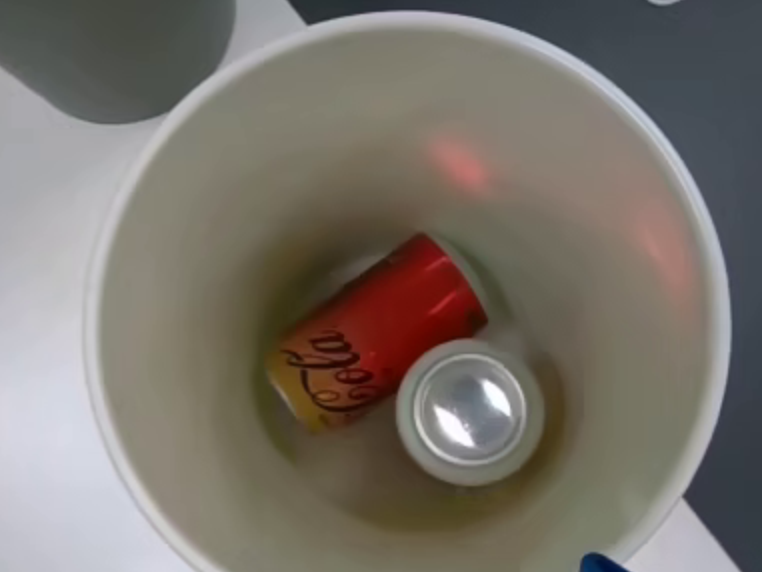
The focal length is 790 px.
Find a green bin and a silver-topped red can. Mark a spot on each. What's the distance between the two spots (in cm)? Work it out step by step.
Green bin: at (319, 145), depth ≈ 32.9 cm
Silver-topped red can: at (465, 405), depth ≈ 35.4 cm
Difference across the image ≈ 12.9 cm
Depth difference = 35.4 - 32.9 = 2.5 cm
Total distance = √(difference across the image² + depth difference²) = √(12.9² + 2.5²) = 13.1 cm
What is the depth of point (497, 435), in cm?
35.0
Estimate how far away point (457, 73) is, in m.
0.277
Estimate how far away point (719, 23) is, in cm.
57.5
